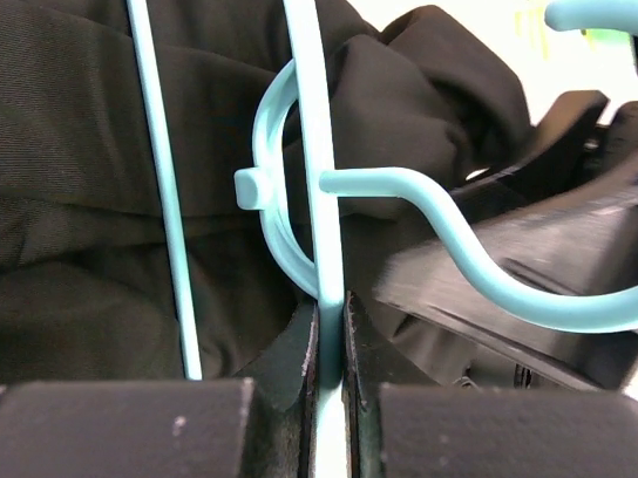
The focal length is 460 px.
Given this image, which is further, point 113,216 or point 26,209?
point 113,216

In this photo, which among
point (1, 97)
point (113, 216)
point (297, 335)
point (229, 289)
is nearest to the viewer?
point (297, 335)

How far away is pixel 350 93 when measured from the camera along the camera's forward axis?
179 millimetres

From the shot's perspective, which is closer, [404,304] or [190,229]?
[404,304]

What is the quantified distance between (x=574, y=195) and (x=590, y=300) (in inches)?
1.67

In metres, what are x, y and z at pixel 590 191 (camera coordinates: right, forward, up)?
(0.076, 0.126, 0.013)

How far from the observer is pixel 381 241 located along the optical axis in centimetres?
18.0

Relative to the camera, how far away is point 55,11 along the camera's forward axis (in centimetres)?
15.4

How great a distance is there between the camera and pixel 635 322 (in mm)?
90

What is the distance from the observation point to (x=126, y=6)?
0.573 feet

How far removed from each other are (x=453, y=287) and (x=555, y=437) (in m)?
0.09

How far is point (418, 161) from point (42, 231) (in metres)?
0.13

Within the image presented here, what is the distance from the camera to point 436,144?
0.615 ft

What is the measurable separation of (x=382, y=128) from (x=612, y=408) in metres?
0.15

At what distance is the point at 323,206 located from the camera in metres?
0.12

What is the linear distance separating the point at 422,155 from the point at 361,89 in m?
0.04

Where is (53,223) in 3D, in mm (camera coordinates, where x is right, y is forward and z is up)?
(-85, 150, 5)

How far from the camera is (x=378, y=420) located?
37 mm

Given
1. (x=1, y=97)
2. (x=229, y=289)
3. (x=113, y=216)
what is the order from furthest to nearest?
(x=229, y=289) → (x=113, y=216) → (x=1, y=97)

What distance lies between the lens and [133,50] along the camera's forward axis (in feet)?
0.57

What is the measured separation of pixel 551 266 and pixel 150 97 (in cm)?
15.2

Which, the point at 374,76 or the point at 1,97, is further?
the point at 374,76

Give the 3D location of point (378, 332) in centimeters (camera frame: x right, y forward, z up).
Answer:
(1.4, 11.1, -2.3)
